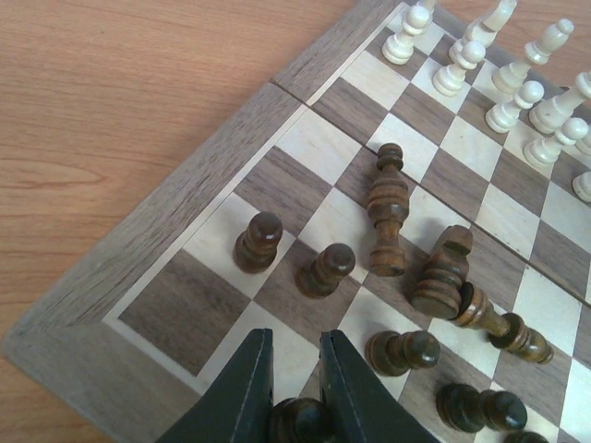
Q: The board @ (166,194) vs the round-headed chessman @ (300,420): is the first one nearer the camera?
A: no
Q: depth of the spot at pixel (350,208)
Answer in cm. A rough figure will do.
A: 15
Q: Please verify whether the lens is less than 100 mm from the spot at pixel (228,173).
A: no
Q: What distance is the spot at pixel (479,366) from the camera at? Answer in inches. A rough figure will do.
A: 5
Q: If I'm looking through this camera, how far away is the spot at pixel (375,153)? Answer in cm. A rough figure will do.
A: 17
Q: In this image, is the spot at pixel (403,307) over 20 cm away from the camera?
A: no
